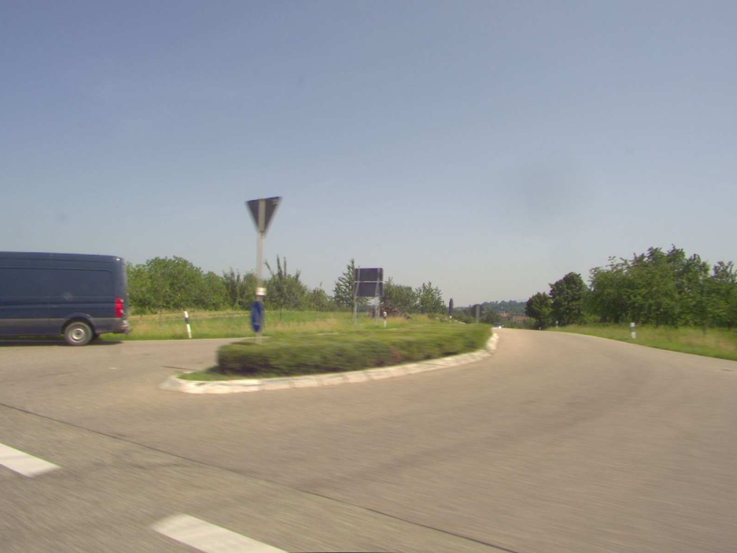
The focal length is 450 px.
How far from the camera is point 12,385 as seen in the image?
6.55m

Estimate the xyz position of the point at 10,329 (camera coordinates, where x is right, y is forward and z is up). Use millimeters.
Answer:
(-9904, 11906, -1394)

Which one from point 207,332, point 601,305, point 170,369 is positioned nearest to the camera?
point 170,369

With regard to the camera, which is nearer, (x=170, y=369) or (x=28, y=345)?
(x=170, y=369)

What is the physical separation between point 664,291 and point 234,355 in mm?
51691

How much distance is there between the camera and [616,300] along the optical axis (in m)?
53.2

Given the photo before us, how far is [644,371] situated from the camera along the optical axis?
1036cm

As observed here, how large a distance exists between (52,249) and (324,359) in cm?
969

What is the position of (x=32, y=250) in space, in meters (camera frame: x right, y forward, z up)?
(-9.56, 12.29, 0.71)

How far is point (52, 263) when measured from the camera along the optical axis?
491 inches

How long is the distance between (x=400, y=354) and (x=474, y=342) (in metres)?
3.57

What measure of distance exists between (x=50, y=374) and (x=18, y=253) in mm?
6779

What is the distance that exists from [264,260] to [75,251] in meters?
21.8

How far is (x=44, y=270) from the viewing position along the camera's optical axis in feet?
40.4

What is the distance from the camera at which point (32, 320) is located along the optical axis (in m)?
12.1

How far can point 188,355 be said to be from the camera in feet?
33.7

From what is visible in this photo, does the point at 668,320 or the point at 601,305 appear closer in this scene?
the point at 668,320

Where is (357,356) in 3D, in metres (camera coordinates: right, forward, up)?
(-0.22, 8.35, -1.43)

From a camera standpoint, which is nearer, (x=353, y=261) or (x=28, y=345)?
(x=28, y=345)

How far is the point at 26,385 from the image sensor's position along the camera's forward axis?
21.6 feet

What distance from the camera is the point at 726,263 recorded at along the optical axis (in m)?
49.9

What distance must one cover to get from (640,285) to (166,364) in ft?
167

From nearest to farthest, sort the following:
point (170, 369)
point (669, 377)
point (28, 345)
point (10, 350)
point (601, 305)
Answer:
1. point (170, 369)
2. point (669, 377)
3. point (10, 350)
4. point (28, 345)
5. point (601, 305)
